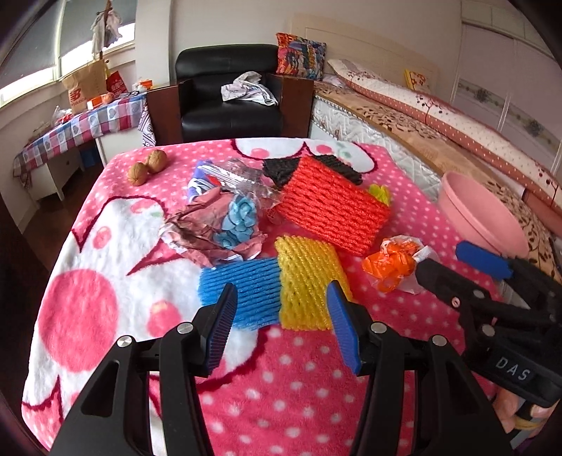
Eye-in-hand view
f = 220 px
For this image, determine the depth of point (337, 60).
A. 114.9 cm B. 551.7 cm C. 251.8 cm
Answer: A. 114.9 cm
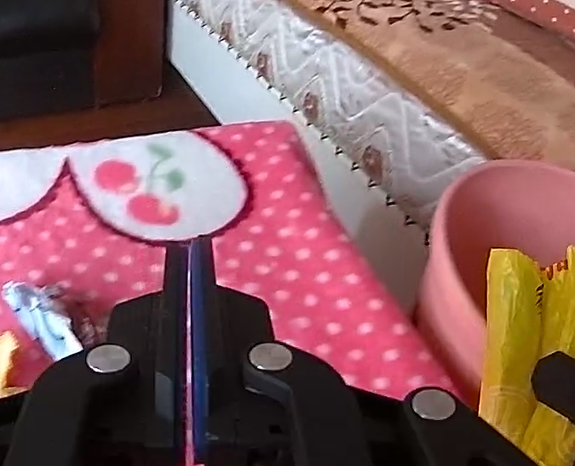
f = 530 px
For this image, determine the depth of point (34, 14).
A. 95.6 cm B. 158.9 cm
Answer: A. 95.6 cm
